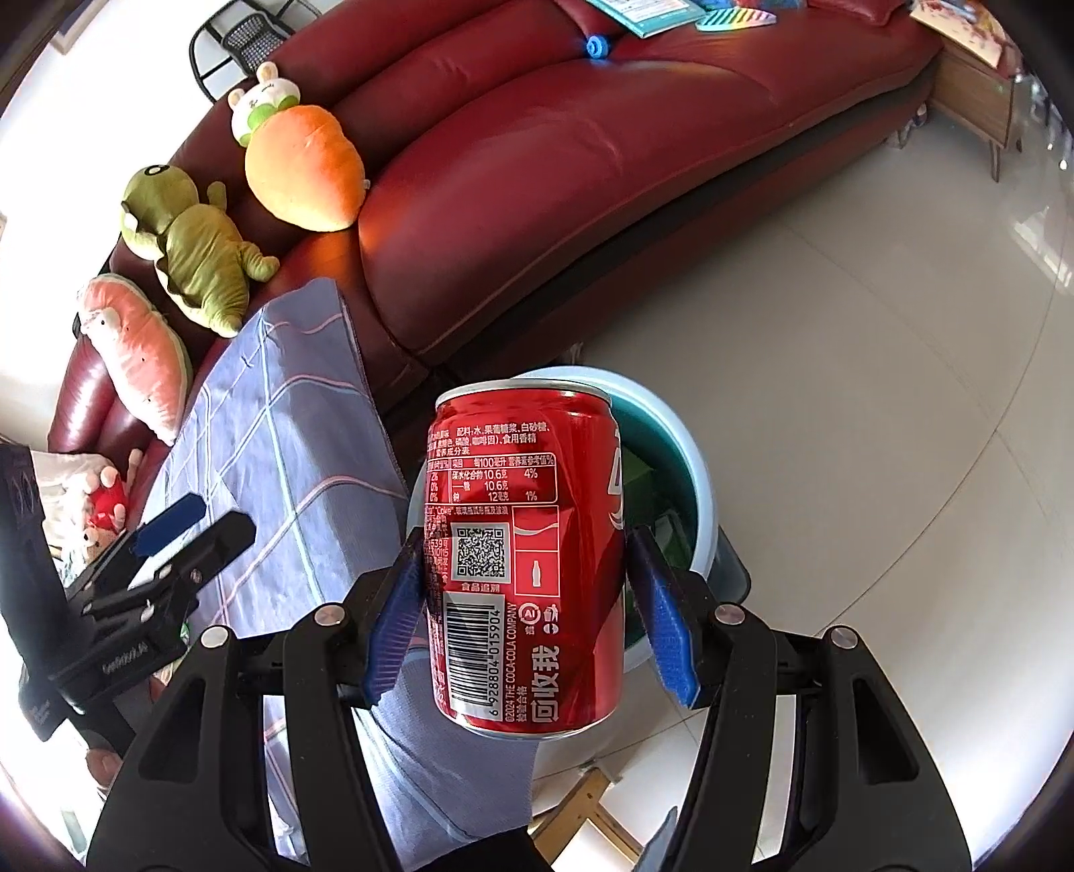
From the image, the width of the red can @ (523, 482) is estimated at 5.0 centimeters.
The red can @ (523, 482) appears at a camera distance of 9.1 centimeters.
